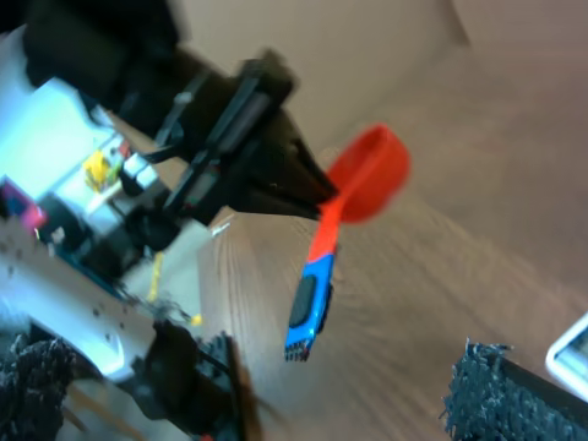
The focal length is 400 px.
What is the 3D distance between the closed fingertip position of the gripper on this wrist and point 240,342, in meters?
0.549

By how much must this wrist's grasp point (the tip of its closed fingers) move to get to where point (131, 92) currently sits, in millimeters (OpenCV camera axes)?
(-75, -99, 100)

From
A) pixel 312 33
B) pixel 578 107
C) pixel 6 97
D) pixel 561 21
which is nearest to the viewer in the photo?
pixel 578 107

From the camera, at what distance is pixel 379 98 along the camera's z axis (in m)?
1.001

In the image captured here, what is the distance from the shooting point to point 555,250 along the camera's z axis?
0.421m

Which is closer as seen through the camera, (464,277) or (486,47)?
(464,277)

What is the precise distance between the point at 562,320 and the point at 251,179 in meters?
0.319

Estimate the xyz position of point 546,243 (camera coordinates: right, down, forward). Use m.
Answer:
(0.264, 0.024, 0.434)

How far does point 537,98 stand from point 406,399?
1.635 ft

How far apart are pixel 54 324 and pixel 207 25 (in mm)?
717

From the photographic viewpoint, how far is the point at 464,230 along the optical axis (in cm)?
51.4

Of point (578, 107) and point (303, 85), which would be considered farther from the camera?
point (303, 85)

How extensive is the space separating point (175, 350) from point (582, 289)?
402 millimetres

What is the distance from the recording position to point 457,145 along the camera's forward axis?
0.660m

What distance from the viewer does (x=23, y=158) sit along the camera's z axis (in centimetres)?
291.6

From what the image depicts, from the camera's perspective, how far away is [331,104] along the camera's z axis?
0.986 metres

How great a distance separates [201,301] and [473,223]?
524 mm

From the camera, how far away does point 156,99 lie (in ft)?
0.647

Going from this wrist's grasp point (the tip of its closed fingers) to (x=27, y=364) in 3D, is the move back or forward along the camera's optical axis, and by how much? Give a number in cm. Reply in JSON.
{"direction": "back", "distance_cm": 2.0}

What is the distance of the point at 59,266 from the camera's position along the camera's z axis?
1.239 feet

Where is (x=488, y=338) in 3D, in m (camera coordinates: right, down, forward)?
(0.185, 0.113, 0.393)

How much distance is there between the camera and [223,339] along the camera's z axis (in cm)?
61.9

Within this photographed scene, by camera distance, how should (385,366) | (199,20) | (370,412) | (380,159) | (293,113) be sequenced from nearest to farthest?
(380,159)
(370,412)
(385,366)
(199,20)
(293,113)

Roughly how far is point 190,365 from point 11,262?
0.211 m

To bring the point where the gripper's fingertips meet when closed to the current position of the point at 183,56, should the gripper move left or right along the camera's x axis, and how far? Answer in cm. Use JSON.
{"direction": "left", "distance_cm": 5.1}

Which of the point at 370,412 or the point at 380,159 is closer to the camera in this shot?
the point at 380,159

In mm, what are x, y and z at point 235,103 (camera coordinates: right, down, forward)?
(-29, -59, 198)
